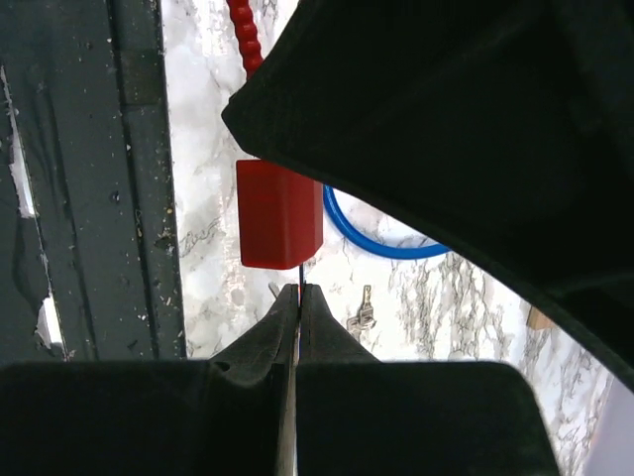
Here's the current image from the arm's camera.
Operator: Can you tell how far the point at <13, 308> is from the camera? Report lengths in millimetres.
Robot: About 265 mm.
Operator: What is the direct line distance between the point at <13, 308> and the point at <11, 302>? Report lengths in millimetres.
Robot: About 5 mm.
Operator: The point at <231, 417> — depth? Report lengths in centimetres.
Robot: About 4.4 cm.
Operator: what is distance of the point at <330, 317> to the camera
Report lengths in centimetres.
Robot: About 10.4 cm.
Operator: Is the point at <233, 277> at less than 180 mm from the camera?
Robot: No.
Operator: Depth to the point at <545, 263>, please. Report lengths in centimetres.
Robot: About 6.4 cm.
